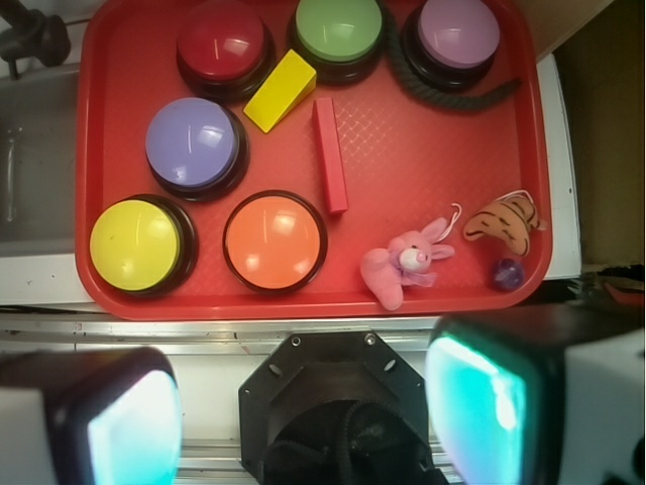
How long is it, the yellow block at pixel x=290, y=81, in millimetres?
65 millimetres
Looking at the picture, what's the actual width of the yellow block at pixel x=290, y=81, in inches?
1.3 inches
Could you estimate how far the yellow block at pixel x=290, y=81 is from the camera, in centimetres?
27.7 centimetres
